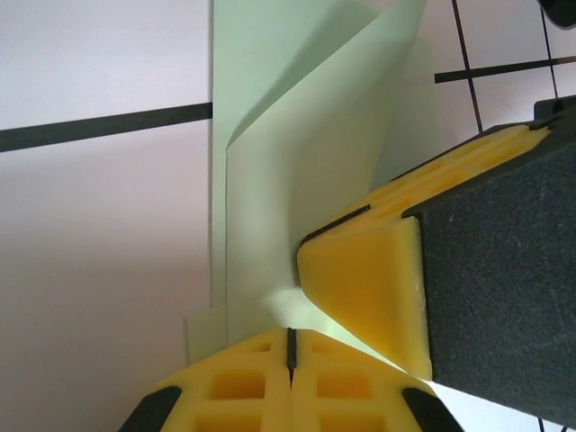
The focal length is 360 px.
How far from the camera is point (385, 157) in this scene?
126 millimetres

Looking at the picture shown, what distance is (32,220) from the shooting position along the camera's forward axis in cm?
6.8

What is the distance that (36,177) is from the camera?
68 mm

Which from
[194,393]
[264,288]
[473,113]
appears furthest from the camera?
[473,113]

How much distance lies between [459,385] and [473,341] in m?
0.010

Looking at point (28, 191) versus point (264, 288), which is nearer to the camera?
point (28, 191)

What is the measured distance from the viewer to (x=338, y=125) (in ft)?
0.373

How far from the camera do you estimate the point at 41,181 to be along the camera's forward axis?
0.226 ft

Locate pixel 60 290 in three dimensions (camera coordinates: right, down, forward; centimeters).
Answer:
(-4.5, 1.4, 7.0)

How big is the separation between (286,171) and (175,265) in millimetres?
40

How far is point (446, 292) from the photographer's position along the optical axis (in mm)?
67

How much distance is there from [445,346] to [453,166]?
43 mm

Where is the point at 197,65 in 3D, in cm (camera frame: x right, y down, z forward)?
(-2.2, -3.8, 8.8)

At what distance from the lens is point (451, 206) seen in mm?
64

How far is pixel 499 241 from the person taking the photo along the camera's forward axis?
63mm

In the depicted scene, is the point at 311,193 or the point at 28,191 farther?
the point at 311,193

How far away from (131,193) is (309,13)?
7.7cm

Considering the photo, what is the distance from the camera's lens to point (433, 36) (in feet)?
0.480

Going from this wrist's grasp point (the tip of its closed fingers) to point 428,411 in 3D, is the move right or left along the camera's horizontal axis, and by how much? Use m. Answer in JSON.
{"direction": "right", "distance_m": 0.022}

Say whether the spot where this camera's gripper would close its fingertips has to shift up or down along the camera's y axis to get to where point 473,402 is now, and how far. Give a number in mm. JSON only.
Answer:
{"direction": "down", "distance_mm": 44}

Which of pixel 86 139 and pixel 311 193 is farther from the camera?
pixel 311 193

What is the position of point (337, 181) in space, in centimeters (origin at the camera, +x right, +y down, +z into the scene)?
(1.6, -1.2, 11.2)

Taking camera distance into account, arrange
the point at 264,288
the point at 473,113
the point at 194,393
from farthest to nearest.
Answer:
1. the point at 473,113
2. the point at 264,288
3. the point at 194,393

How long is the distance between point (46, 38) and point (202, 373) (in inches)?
2.89

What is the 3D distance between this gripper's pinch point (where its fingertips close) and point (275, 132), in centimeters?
5.9

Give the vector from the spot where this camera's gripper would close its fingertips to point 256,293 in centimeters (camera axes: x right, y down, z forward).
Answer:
(-0.9, -1.4, 0.1)
